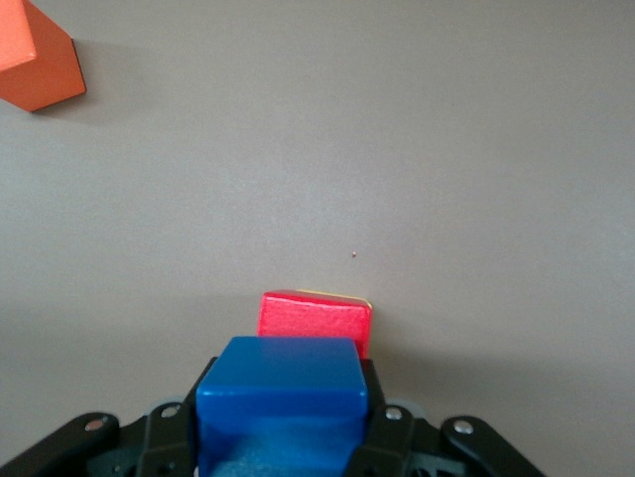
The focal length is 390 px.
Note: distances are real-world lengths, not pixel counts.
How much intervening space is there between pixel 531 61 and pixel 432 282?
0.569ft

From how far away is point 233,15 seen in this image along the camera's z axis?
11.54 inches

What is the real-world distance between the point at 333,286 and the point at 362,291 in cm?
2.0

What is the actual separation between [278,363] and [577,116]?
267 millimetres

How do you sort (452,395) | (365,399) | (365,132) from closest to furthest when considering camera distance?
1. (365,399)
2. (452,395)
3. (365,132)

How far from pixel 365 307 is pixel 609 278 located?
195 millimetres

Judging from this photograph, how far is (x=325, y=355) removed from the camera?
0.142m

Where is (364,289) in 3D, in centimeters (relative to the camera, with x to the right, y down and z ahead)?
(3.1, 3.4, 26.6)

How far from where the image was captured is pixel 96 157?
0.291m

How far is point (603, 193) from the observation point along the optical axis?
25.9cm

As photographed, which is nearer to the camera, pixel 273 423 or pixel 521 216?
pixel 273 423

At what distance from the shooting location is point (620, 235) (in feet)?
0.839

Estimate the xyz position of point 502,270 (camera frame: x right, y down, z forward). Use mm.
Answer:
(124, 21, 260)

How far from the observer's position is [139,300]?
0.278 meters

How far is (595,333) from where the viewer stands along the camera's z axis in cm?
25.1

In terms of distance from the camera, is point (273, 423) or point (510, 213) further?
point (510, 213)

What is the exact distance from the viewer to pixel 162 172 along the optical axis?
286mm

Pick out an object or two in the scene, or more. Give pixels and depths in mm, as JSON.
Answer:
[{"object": "blue cube", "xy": [283, 397], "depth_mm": 117}]
